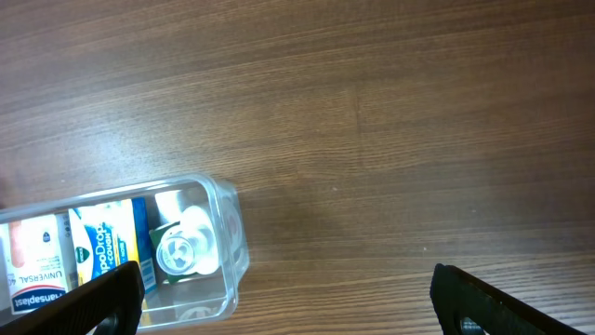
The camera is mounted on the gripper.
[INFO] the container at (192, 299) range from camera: 36.6 centimeters
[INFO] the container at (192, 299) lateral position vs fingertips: 12.6 centimeters to the left
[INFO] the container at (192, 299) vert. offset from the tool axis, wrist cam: 22.8 centimeters down
